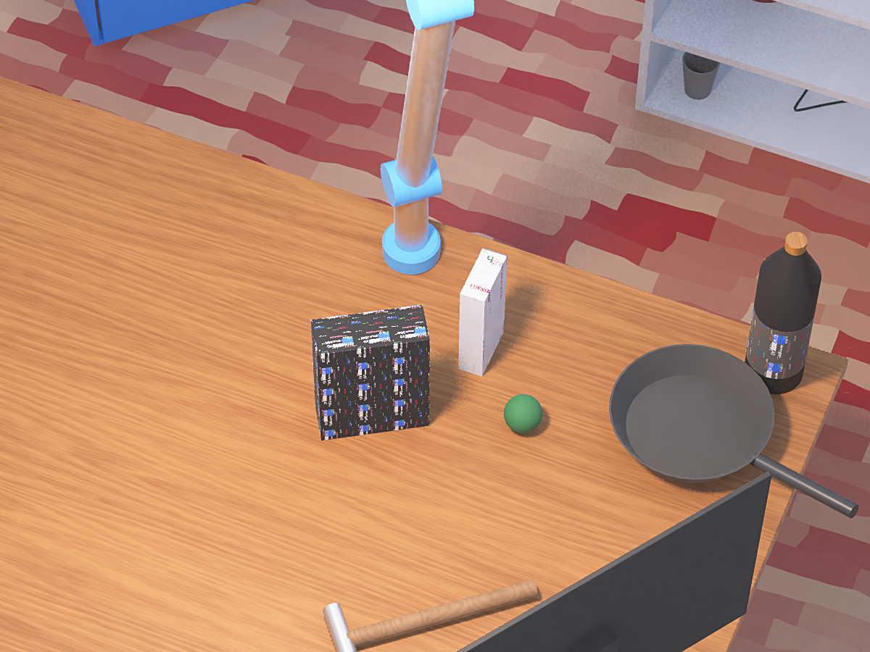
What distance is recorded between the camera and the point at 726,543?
3.565 metres

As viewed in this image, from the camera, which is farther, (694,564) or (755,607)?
(755,607)

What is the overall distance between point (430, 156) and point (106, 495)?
2.212 ft

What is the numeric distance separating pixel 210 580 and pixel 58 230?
683 mm

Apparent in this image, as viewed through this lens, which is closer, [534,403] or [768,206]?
[534,403]

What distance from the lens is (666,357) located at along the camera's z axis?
13.387ft

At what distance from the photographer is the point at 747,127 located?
5177 mm

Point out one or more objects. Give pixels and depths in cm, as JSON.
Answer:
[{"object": "box", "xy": [371, 372], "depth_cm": 391.0}, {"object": "bottle", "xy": [784, 315], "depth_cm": 392.6}]

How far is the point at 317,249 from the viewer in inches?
166.87

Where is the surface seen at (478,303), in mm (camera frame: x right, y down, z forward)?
(63, -33, 3957)

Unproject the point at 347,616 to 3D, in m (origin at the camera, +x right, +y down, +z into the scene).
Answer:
(-0.122, 0.404, 3.850)

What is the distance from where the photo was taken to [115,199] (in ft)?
14.092

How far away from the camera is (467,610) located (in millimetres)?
3833

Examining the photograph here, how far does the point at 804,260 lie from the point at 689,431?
1.076 feet

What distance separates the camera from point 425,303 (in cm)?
417.7

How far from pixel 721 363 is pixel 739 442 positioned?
129 mm

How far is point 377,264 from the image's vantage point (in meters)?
4.221
